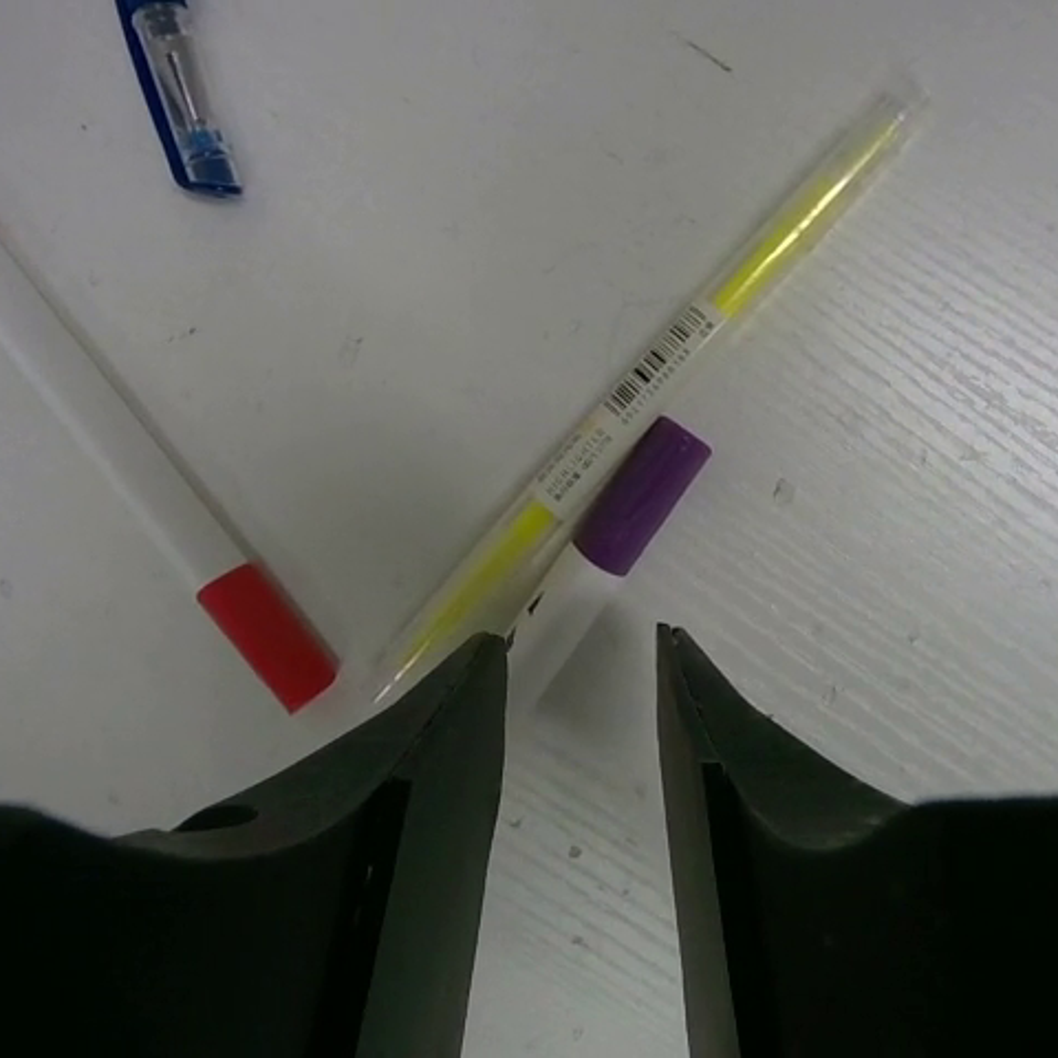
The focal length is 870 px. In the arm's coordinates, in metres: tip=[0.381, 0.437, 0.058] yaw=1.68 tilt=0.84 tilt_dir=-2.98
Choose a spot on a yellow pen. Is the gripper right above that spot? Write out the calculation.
Yellow pen: pixel (525, 538)
Going straight down, the gripper lands at: (593, 625)
Gap right in the image ≈ -0.013 m
Gap up in the image ≈ 0.018 m
Image right, in the arm's axes = (cos(yaw), sin(yaw)) = (cos(1.68), sin(1.68)) = (-0.109, 0.994)
Image up, in the arm's axes = (-sin(yaw), cos(yaw)) = (-0.994, -0.109)
Move = gap right * image right + gap up * image up = -0.013 * (-0.109, 0.994) + 0.018 * (-0.994, -0.109) = (-0.016, -0.015) m
Target = tip + move = (0.381, 0.437) + (-0.016, -0.015) = (0.365, 0.422) m
Distance to move = sqrt((-0.016)^2 + (-0.015)^2) = 0.022 m
Lined up (within 0.02 m)? 0.022 >= 0.02, so no
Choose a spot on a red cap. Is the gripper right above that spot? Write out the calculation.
Red cap: pixel (245, 605)
Going straight down, the gripper lands at: (593, 625)
Gap right in the image ≈ -0.070 m
Gap up in the image ≈ 0.006 m
Image right, in the arm's axes = (cos(yaw), sin(yaw)) = (cos(1.68), sin(1.68)) = (-0.109, 0.994)
Image up, in the arm's axes = (-sin(yaw), cos(yaw)) = (-0.994, -0.109)
Move = gap right * image right + gap up * image up = -0.070 * (-0.109, 0.994) + 0.006 * (-0.994, -0.109) = (0.002, -0.070) m
Target = tip + move = (0.381, 0.437) + (0.002, -0.070) = (0.383, 0.367) m
Distance to move = sqrt(0.002^2 + (-0.070)^2) = 0.070 m
Lined up (within 0.02 m)? 0.070 >= 0.02, so no
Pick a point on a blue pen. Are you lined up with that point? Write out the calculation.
Blue pen: pixel (201, 153)
Going straight down, the gripper lands at: (593, 625)
Gap right in the image ≈ -0.072 m
Gap up in the image ≈ 0.092 m
Image right, in the arm's axes = (cos(yaw), sin(yaw)) = (cos(1.68), sin(1.68)) = (-0.109, 0.994)
Image up, in the arm's axes = (-sin(yaw), cos(yaw)) = (-0.994, -0.109)
Move = gap right * image right + gap up * image up = -0.072 * (-0.109, 0.994) + 0.092 * (-0.994, -0.109) = (-0.084, -0.082) m
Target = tip + move = (0.381, 0.437) + (-0.084, -0.082) = (0.297, 0.355) m
Distance to move = sqrt((-0.084)^2 + (-0.082)^2) = 0.117 m
Lined up (within 0.02 m)? 0.117 >= 0.02, so no
